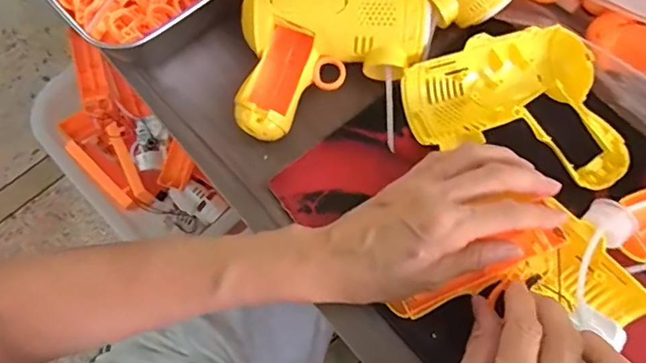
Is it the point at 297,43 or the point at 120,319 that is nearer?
the point at 120,319

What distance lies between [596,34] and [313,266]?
273 millimetres

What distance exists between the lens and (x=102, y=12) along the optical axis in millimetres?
364

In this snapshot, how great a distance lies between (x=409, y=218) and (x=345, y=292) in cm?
6.0

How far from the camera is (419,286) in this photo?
12.20 inches

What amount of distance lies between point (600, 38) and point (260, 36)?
249mm

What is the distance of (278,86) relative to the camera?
379 mm

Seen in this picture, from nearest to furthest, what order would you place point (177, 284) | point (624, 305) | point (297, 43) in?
point (177, 284)
point (624, 305)
point (297, 43)

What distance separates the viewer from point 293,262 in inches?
11.87

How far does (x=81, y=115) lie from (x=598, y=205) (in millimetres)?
582

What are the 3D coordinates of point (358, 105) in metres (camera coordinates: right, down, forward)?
(0.027, -0.058, 0.393)

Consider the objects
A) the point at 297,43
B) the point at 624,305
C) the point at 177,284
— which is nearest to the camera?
the point at 177,284

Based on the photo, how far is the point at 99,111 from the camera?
2.086 feet

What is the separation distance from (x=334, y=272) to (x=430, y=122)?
145 mm

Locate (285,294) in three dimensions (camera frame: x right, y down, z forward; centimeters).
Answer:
(-2.3, 6.9, 30.9)

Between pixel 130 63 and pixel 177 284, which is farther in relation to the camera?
pixel 130 63

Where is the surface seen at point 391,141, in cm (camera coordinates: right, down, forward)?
(5.0, -2.9, 37.2)

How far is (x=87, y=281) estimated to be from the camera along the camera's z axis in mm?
287

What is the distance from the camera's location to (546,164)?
363 mm

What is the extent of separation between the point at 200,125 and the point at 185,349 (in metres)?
0.20

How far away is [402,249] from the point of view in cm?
29.4

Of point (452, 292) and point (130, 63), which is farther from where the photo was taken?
point (130, 63)

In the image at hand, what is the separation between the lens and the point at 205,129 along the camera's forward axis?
1.296 feet
